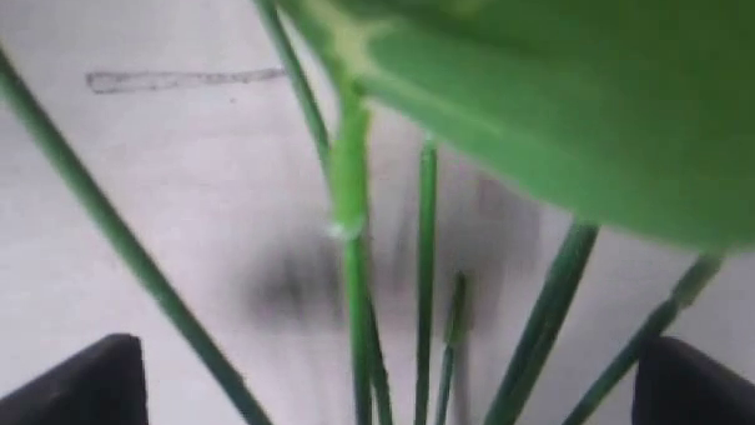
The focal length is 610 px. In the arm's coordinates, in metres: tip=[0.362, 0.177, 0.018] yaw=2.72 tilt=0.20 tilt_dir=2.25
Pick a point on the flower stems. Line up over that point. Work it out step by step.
Flower stems: at (356, 253)
Going straight down, the gripper lands at: (368, 280)
Gap right in the picture ≈ -0.003 m
Gap up in the picture ≈ 0.006 m
Picture right, in the arm's axes = (cos(yaw), sin(yaw)) = (cos(2.72), sin(2.72)) = (-0.912, 0.409)
Picture up, in the arm's axes = (-sin(yaw), cos(yaw)) = (-0.409, -0.912)
Move = gap right × picture right + gap up × picture up = -0.003 × (-0.912, 0.409) + 0.006 × (-0.409, -0.912) = (0.000, -0.007) m
Target = tip + move = (0.362, 0.177) + (0.000, -0.007) = (0.362, 0.170) m
Length of the move = √(0.000² + (-0.007)²) = 0.007 m
Lined up to begin with (within 0.02 m)? 0.007 < 0.02, so yes
